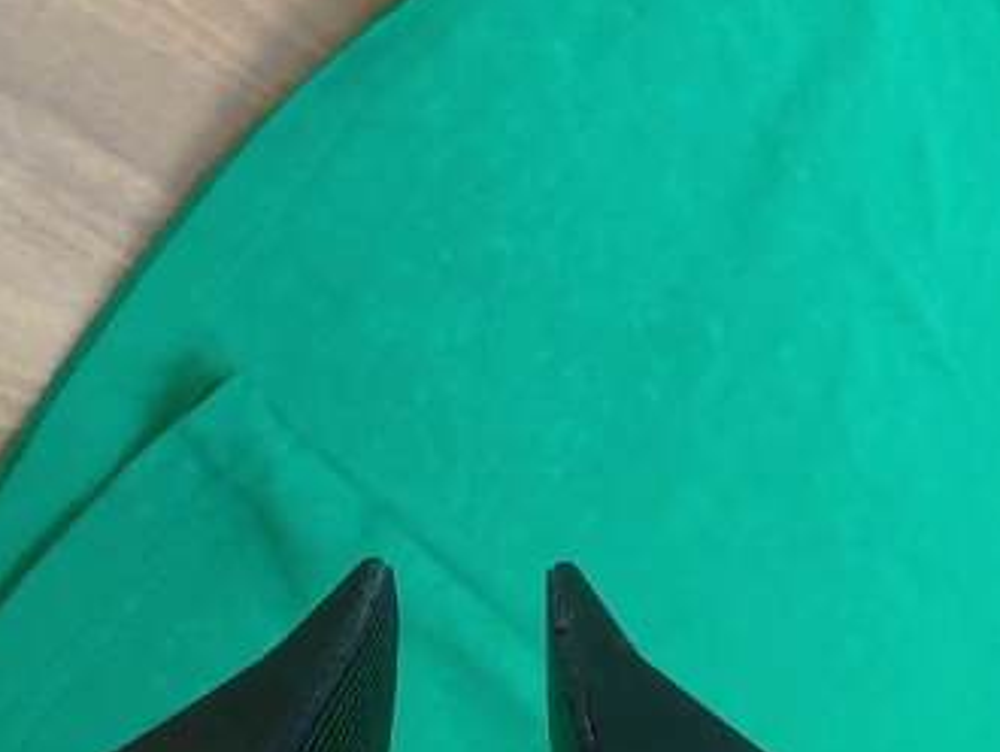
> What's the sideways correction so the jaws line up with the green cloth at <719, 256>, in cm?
5.9 cm to the right
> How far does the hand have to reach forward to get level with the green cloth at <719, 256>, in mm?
around 151 mm
